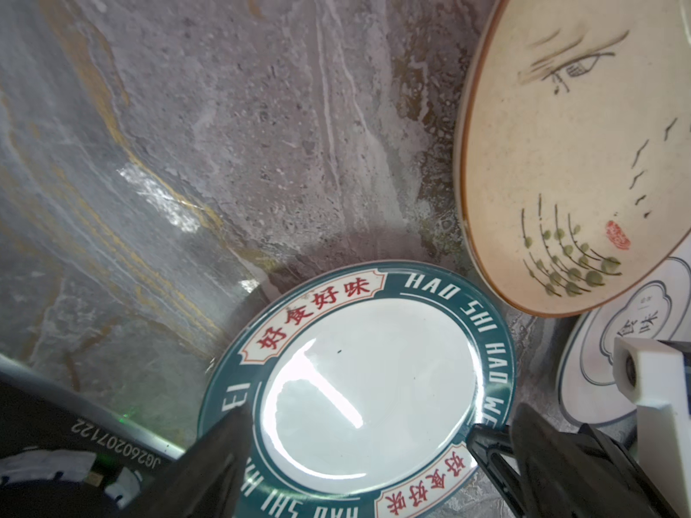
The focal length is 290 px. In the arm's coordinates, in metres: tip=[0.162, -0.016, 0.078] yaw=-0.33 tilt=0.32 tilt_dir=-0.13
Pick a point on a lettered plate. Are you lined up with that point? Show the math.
Lettered plate: at (369, 367)
Going straight down, the gripper lands at: (342, 315)
Offset right in the picture ~ 0.014 m
Offset up in the picture ~ -0.038 m
Picture right, in the arm's axes = (cos(yaw), sin(yaw)) = (cos(-0.33), sin(-0.33)) = (0.946, -0.324)
Picture up, in the arm's axes = (-sin(yaw), cos(yaw)) = (0.324, 0.946)
Move = offset right * picture right + offset up * picture up = 0.014 * (0.946, -0.324) + (-0.038) * (0.324, 0.946) = (0.001, -0.040) m
Target = tip + move = (0.162, -0.016) + (0.001, -0.040) = (0.163, -0.056) m
Distance to move = sqrt(0.001**2 + (-0.040)**2) = 0.040 m
Lined up (within 0.02 m)? 0.040 >= 0.02, so no
